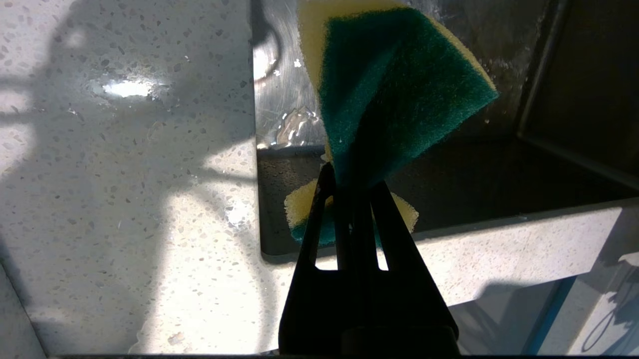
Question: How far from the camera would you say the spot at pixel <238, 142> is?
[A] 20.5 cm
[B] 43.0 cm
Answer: A

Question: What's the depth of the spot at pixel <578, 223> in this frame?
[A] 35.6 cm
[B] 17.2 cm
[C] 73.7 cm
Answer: A

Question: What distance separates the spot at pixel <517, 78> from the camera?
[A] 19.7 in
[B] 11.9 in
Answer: A

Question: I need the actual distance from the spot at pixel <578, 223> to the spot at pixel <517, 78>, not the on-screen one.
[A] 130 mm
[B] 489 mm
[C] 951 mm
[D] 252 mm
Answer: D

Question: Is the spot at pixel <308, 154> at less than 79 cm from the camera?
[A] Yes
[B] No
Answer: A

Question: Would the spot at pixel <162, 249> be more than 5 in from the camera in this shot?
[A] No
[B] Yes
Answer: B

